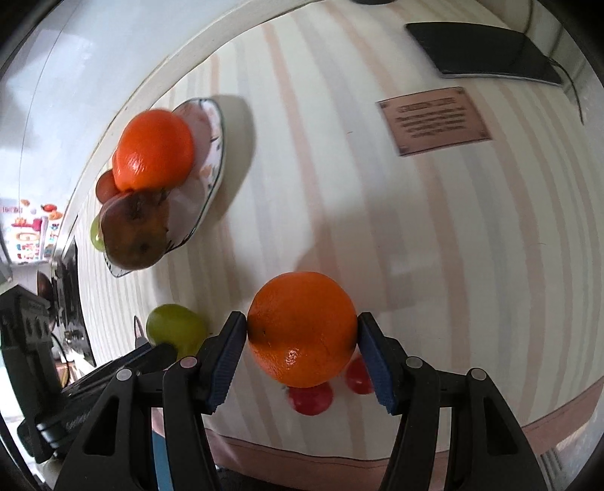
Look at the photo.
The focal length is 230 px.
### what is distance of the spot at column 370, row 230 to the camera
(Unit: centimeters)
Approx. 14.0 cm

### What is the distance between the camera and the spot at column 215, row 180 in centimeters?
Approx. 16.1 cm

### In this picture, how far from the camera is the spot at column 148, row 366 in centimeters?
Approx. 12.8 cm

